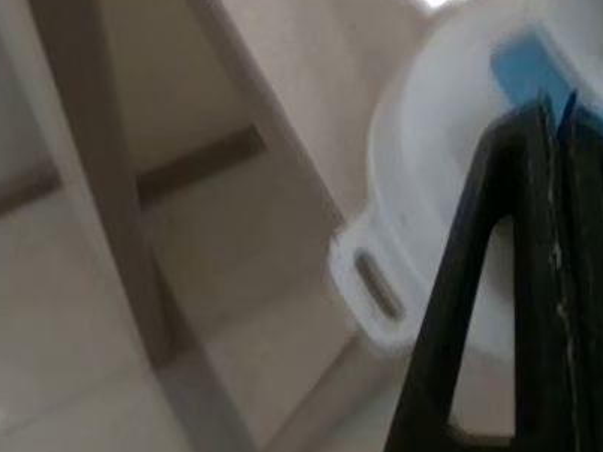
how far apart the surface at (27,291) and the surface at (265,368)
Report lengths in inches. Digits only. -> 8.1
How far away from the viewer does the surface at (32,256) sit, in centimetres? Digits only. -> 84.5
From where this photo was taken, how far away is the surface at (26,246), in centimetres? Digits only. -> 84.7
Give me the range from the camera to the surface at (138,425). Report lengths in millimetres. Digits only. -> 822
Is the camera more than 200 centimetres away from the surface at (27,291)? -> No.
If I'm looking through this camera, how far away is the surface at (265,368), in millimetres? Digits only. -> 853
